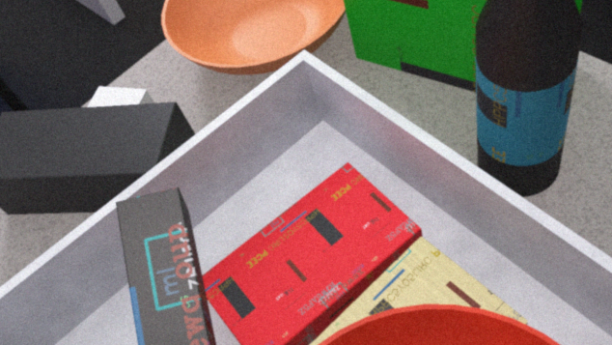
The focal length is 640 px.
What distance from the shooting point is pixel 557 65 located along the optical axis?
34.3 cm

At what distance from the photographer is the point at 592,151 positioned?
0.46m

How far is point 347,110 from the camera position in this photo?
471 mm

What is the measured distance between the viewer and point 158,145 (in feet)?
1.59

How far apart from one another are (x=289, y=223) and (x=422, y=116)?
148 millimetres

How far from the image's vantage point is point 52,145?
510 mm

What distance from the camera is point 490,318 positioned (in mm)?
316

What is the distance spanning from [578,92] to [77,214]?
0.42 meters

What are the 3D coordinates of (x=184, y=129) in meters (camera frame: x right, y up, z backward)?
(-0.098, 0.035, -0.522)

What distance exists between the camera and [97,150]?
496 millimetres

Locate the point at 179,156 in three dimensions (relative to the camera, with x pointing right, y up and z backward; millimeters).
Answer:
(-87, 11, -445)

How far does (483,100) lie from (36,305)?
320 mm

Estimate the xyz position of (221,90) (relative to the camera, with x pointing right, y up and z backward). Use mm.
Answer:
(-76, 74, -580)

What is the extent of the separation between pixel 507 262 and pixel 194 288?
20.7 cm

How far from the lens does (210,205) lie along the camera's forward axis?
49.5cm

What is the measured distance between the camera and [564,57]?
341mm
